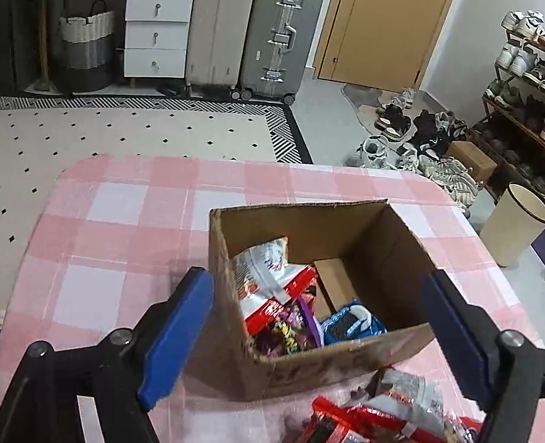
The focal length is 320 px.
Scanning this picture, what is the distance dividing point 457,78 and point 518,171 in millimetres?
1503

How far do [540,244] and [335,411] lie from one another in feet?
6.699

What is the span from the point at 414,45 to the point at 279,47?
1.877 metres

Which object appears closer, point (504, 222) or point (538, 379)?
point (538, 379)

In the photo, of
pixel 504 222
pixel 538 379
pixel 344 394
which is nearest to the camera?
pixel 538 379

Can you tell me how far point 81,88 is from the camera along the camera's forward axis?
1748 mm

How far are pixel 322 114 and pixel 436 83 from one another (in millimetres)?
1639

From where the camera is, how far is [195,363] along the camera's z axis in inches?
12.83

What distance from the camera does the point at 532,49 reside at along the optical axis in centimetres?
150.1

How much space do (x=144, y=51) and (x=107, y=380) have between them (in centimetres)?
203.5

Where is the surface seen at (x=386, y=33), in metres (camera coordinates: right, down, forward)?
(1.065, -1.830, 2.586)

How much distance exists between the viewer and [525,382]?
0.057 metres

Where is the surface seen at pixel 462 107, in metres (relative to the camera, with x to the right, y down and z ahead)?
(1.849, -1.103, 2.605)

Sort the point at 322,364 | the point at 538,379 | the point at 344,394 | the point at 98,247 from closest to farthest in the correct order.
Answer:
1. the point at 538,379
2. the point at 322,364
3. the point at 344,394
4. the point at 98,247

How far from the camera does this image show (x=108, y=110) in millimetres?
1866

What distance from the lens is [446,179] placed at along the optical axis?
5.837 ft

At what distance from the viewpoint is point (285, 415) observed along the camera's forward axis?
297mm

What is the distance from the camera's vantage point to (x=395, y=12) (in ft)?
7.979

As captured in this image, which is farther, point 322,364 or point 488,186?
point 488,186

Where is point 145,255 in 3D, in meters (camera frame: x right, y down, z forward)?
(-0.176, 0.049, 0.418)

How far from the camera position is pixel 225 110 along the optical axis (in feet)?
6.807

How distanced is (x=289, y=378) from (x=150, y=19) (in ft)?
6.384
